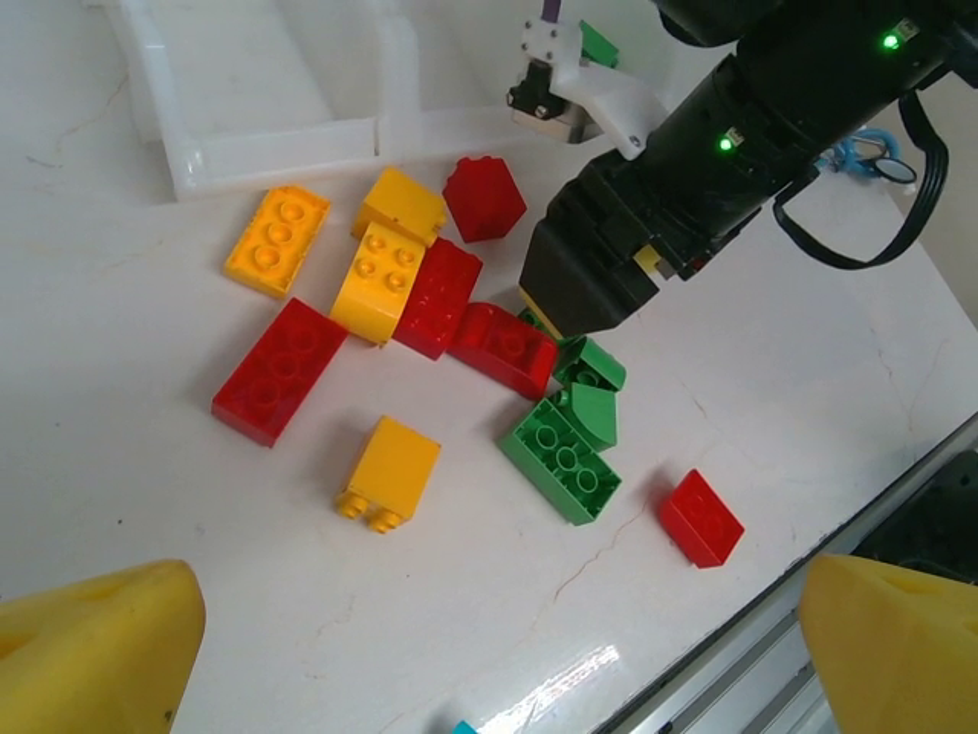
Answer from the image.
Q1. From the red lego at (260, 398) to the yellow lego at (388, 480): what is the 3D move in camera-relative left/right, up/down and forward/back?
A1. Right: 56mm; down: 36mm; forward: 2mm.

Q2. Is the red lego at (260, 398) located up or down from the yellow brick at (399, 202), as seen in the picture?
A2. Down.

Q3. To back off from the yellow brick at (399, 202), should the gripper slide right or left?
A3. Right.

